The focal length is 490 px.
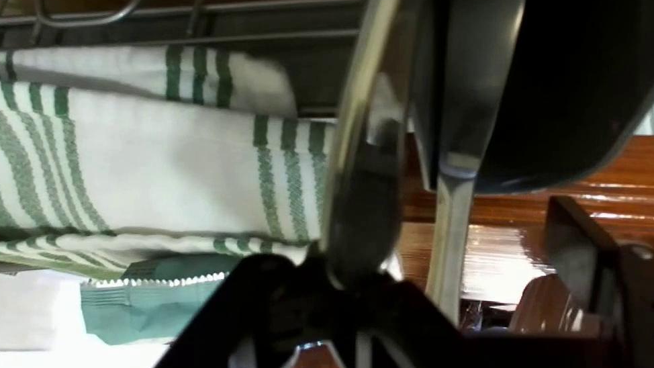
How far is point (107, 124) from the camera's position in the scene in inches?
8.79

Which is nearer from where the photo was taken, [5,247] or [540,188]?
[540,188]

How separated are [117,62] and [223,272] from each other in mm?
108

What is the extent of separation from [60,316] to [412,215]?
116.58 inches

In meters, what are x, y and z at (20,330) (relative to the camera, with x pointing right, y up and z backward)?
(-1.424, -0.684, -2.461)

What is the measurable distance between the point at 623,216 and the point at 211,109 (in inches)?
6.86

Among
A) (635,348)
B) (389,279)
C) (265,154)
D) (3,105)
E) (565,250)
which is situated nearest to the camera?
(635,348)

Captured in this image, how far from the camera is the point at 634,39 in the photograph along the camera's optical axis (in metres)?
0.102

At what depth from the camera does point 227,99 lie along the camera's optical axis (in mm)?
209

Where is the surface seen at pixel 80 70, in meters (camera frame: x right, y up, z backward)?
(-0.108, 0.051, -0.227)

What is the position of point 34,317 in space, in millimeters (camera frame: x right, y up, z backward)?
(-1412, -649, -2551)

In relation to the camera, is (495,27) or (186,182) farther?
(186,182)

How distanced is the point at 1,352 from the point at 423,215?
270.5cm

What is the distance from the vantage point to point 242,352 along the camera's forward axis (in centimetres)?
9.2

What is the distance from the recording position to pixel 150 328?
0.248 metres

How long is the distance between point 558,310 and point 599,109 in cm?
14.7

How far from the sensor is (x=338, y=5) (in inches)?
9.05

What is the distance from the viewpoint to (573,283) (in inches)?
5.45

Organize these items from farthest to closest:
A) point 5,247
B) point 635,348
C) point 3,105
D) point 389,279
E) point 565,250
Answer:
1. point 5,247
2. point 3,105
3. point 565,250
4. point 389,279
5. point 635,348

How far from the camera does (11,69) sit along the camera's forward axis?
0.768 feet

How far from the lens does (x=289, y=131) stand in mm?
201

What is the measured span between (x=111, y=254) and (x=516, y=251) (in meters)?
0.209

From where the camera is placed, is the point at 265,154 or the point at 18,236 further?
the point at 18,236
